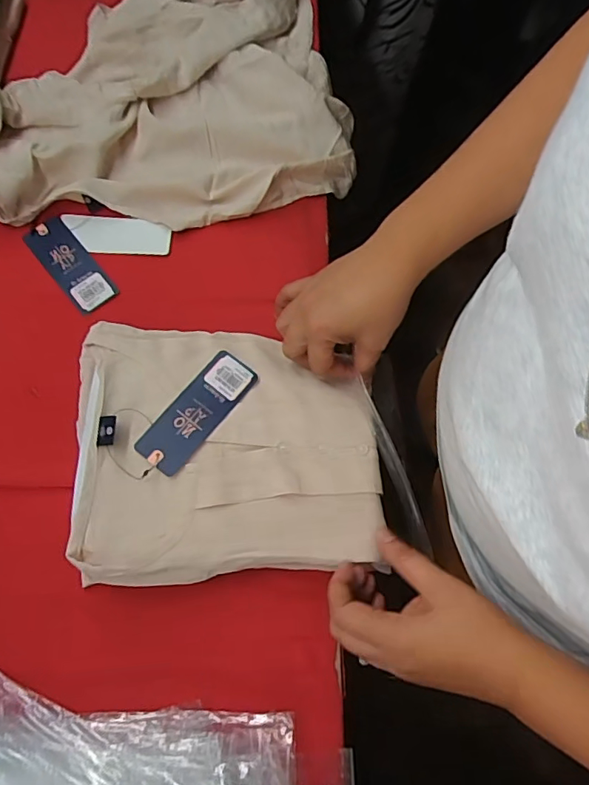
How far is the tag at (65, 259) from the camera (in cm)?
53.6
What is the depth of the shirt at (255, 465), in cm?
45.0
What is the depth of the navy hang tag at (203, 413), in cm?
45.4
